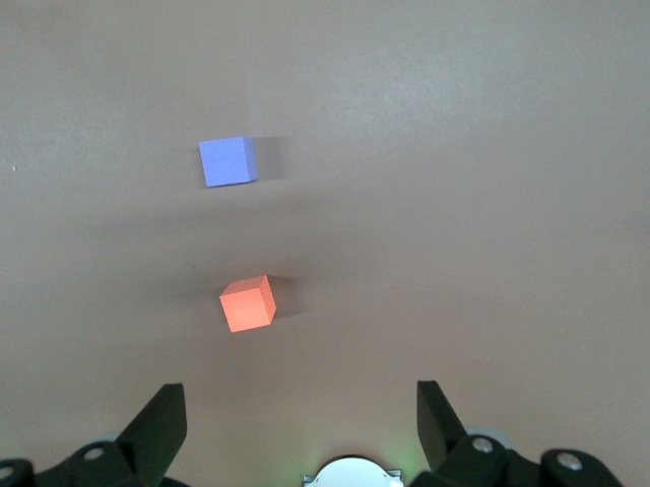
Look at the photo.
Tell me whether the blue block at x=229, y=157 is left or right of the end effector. Left.
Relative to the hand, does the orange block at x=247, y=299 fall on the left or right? Easy: left.
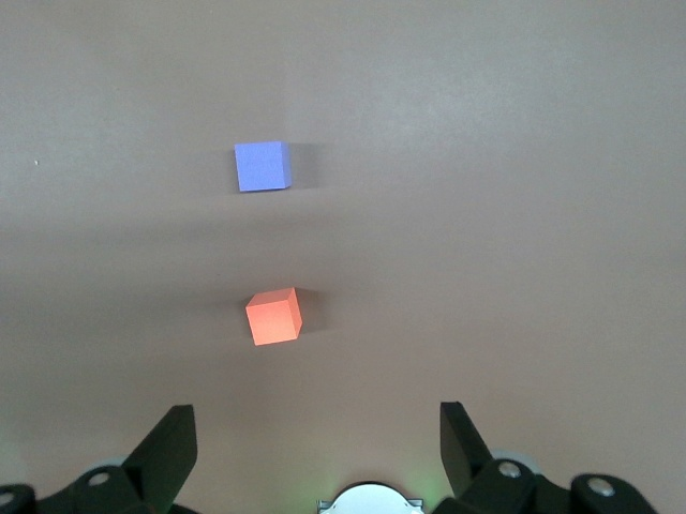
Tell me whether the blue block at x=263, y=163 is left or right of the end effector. Left.
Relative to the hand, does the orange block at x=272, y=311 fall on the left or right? Easy: left.
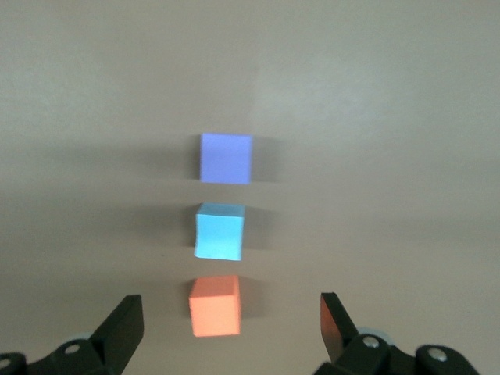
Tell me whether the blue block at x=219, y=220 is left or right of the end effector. Left.
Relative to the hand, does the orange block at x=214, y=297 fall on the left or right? Easy: left.
